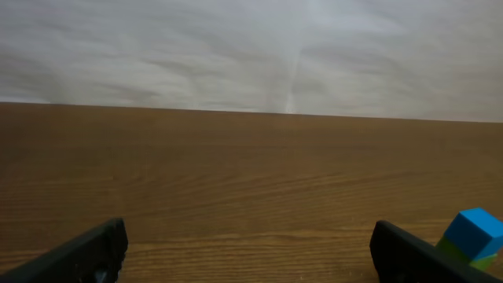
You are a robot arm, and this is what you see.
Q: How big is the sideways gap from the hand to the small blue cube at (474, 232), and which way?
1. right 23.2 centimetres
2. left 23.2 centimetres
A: 1
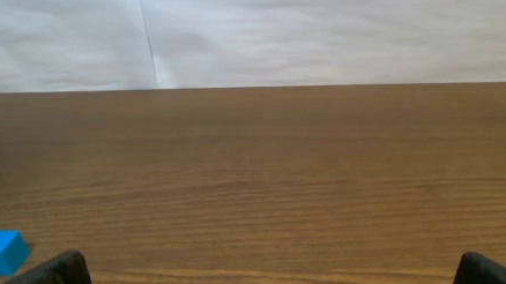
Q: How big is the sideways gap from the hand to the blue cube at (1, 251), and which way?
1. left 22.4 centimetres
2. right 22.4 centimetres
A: 1
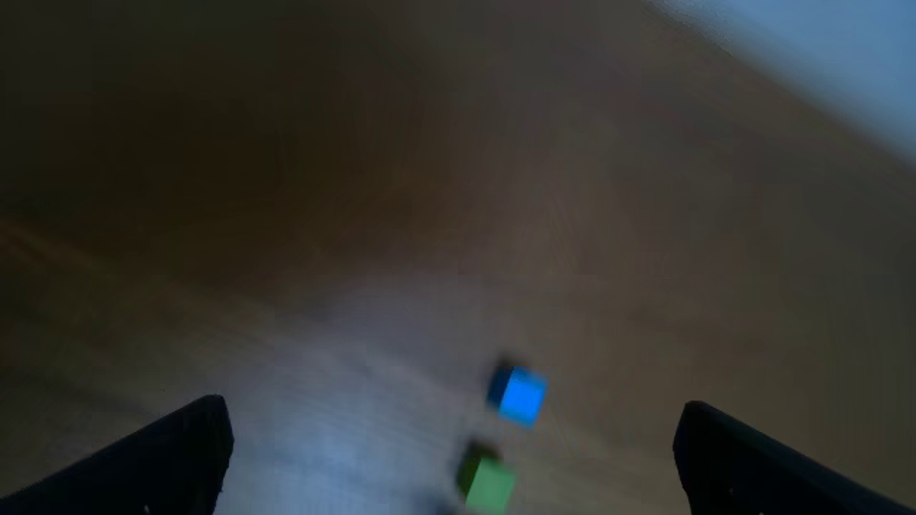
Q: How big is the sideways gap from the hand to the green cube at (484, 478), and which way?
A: right 1.4 centimetres
